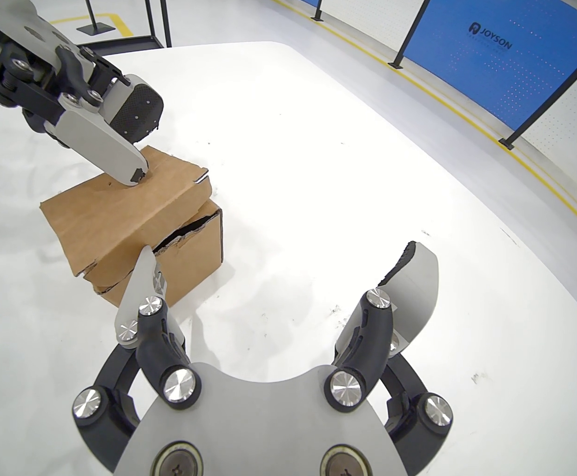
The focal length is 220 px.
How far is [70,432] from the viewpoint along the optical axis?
0.129m

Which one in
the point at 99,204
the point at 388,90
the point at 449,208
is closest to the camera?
the point at 99,204

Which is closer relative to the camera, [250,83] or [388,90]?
[250,83]

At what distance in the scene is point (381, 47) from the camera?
7.967 feet

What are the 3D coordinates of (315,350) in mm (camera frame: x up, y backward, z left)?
(-99, -195, -20)

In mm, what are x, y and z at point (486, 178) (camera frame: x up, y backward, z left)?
(411, -1585, -1376)

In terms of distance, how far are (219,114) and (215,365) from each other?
34.0cm

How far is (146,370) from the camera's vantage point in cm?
6.4

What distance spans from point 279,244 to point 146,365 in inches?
7.08

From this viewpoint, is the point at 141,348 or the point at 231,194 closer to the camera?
the point at 141,348

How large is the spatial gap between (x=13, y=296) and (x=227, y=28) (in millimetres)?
2915

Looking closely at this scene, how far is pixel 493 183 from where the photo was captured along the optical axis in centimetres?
157.6

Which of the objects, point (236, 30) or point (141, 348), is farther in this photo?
point (236, 30)

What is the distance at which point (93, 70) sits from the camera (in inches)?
5.90

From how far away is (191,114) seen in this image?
323 millimetres

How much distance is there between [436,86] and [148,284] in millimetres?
3050

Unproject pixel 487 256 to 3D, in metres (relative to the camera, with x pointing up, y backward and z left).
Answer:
(-0.025, -0.297, -0.257)

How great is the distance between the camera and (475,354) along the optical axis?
22.4 centimetres

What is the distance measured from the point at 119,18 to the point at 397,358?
3.406 metres

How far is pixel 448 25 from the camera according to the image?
1.928 meters

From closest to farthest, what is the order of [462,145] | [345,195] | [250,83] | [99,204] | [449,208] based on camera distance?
[99,204], [345,195], [449,208], [250,83], [462,145]

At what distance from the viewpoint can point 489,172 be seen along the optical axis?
1641 mm

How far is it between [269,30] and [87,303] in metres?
3.055
